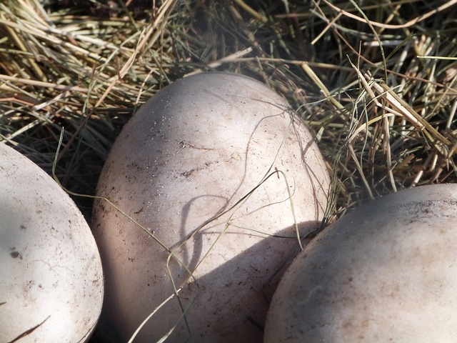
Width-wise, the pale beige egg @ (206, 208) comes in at 5.2 cm.
